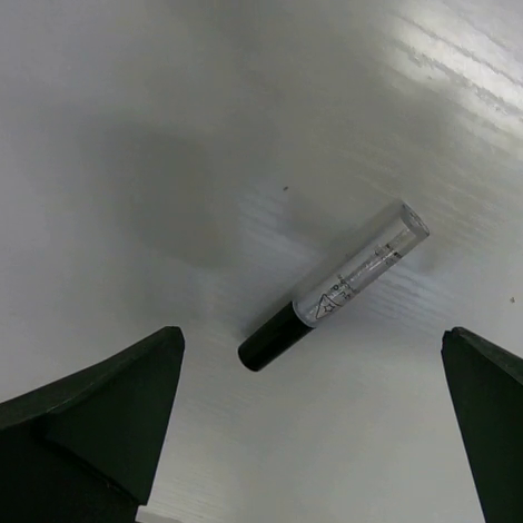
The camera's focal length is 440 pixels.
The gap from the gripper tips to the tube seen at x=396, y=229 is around 4.6 centimeters.
